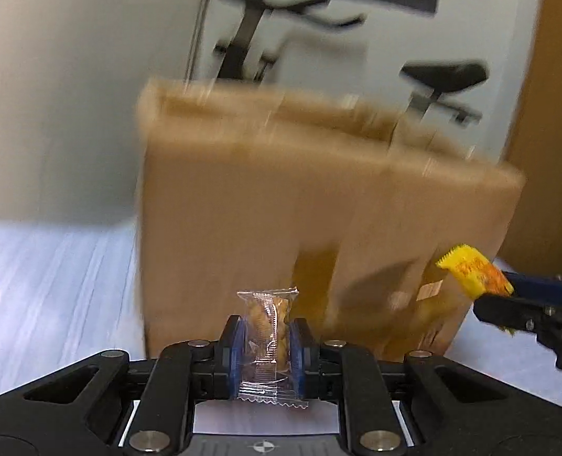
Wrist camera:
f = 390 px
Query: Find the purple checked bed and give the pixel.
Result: I can't tell, because I don't see any purple checked bed.
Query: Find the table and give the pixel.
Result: <10, 287>
